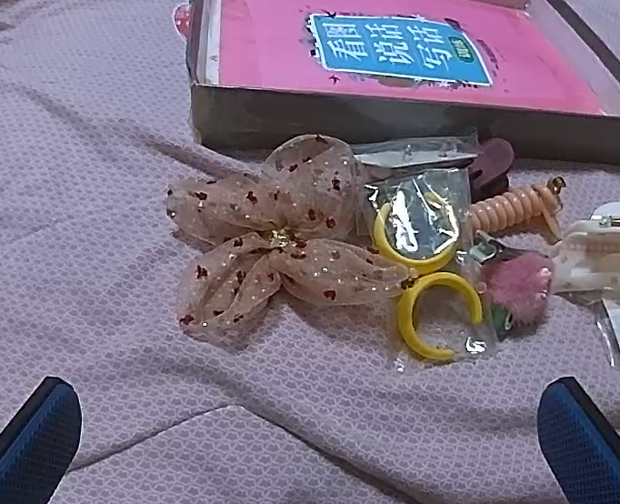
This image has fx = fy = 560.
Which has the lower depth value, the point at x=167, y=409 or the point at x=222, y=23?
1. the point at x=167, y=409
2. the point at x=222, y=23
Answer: 1.
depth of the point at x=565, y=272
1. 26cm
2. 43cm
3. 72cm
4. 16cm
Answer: 1.
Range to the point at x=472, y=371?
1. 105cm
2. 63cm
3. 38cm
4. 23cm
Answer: 4.
